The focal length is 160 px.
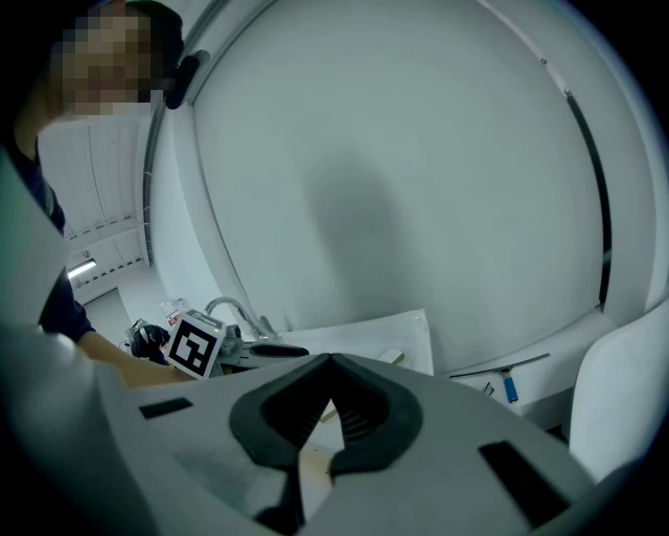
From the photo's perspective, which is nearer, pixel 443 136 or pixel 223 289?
pixel 443 136

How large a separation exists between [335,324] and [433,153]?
2.070 ft

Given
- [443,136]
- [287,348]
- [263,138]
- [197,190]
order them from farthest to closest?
[197,190]
[263,138]
[443,136]
[287,348]

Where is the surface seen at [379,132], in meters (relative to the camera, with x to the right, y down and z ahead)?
(0.119, -0.358, 0.332)

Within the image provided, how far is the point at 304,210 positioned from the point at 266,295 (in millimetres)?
454

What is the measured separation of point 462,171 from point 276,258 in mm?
668

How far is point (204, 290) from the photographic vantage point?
0.78 meters

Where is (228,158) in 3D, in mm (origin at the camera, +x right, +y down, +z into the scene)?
(-500, -517, 573)

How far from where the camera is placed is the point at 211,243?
0.66 metres

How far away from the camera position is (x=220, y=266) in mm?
673

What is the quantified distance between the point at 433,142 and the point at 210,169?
1.02 meters

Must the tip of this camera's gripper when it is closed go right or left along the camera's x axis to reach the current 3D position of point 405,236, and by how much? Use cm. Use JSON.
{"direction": "right", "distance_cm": 19.5}

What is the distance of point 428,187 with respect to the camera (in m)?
0.34

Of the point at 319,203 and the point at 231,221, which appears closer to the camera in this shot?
the point at 319,203

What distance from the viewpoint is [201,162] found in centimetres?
66.1

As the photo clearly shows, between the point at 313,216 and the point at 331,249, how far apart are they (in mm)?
124

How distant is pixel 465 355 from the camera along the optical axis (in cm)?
40.9

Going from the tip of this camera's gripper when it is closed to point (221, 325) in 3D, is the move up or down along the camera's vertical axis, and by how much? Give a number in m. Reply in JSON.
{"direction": "down", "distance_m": 0.024}

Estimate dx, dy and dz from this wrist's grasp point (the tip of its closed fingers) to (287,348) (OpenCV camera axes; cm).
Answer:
(-6.4, 6.8, 11.5)

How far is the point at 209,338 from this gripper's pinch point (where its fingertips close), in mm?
141

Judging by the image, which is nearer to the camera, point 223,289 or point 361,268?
point 361,268

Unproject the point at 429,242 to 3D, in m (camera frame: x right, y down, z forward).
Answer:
(0.248, -0.069, 0.378)

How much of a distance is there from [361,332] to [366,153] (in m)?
0.47

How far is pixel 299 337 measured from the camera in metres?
0.50

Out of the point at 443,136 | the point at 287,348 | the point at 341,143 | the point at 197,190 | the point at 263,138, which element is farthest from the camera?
the point at 197,190

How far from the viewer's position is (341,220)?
1.498 feet

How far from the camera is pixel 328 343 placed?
0.43m
